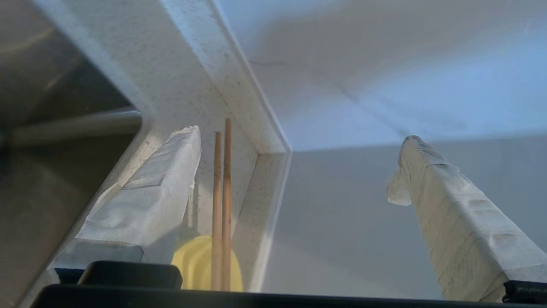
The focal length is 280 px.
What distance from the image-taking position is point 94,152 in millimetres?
220

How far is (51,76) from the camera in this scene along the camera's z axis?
0.194 meters

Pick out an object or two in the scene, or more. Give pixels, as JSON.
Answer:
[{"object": "chopsticks", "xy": [227, 201]}, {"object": "pale-yellow bowl", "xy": [196, 265]}]

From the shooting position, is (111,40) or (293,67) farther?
(293,67)

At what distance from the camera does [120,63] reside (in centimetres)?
19.0

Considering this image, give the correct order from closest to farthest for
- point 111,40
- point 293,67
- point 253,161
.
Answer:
point 111,40
point 293,67
point 253,161

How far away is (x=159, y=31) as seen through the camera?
0.217 metres

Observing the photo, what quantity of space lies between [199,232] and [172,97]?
12.4 centimetres

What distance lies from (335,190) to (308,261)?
0.305 ft

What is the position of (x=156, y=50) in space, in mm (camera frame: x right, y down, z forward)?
(-94, -83, 215)

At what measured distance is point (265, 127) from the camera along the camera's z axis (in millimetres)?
327

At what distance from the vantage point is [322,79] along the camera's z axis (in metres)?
0.266

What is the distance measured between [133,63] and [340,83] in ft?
0.596

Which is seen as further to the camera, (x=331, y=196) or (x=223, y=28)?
(x=331, y=196)

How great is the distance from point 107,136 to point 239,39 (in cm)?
13.9

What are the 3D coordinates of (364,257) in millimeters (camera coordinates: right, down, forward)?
(97, 112, 300)

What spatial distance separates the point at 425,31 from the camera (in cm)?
21.6

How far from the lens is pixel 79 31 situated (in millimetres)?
168
